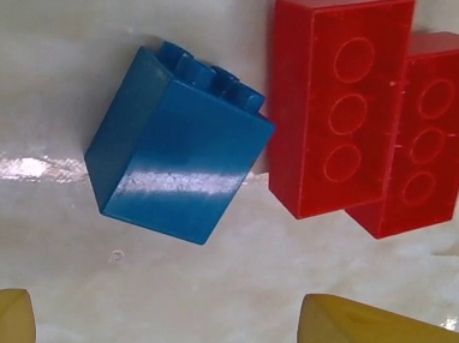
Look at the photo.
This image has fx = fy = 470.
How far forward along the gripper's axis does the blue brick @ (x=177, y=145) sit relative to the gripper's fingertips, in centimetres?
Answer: Approx. 3.3 centimetres.
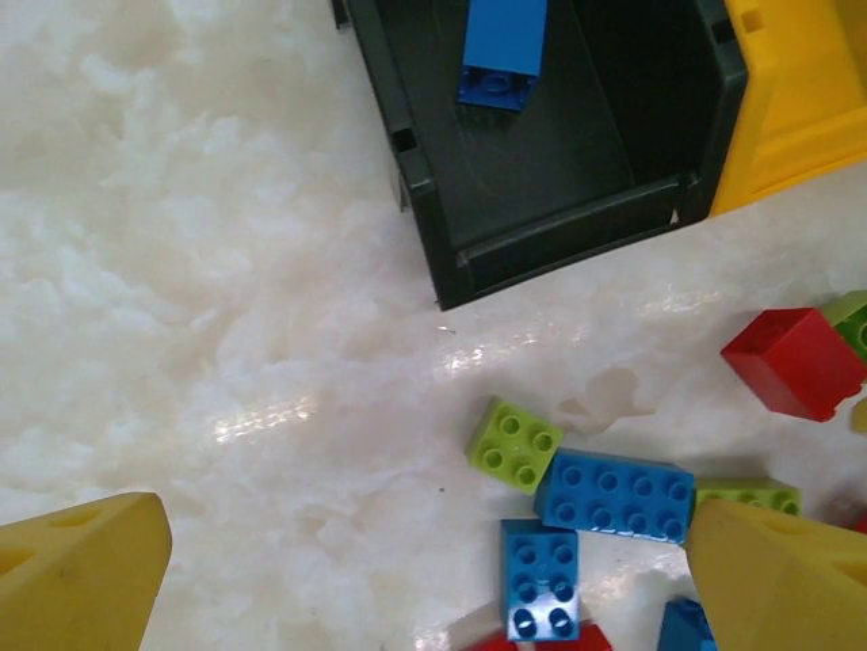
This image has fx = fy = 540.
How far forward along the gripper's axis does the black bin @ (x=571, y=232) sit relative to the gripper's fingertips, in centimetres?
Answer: Approx. 13.9 centimetres.
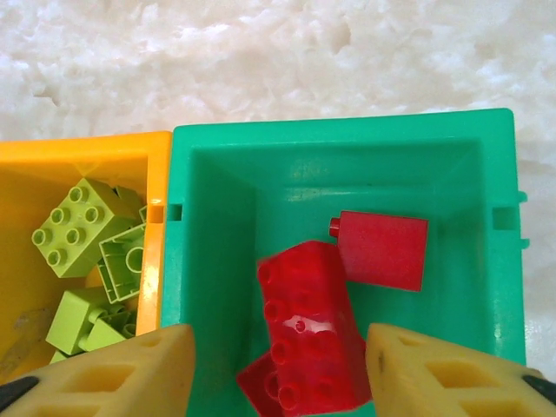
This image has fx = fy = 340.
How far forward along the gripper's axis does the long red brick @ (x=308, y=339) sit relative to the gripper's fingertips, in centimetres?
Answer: Approx. 2.8 centimetres.
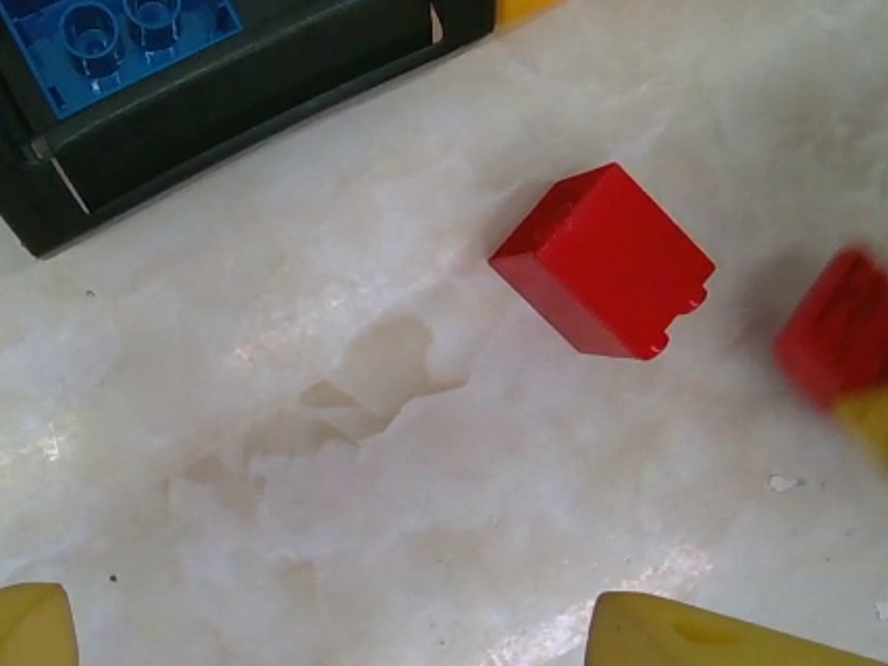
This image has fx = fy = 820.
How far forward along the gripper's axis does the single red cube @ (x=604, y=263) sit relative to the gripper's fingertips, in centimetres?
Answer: Approx. 11.8 centimetres.
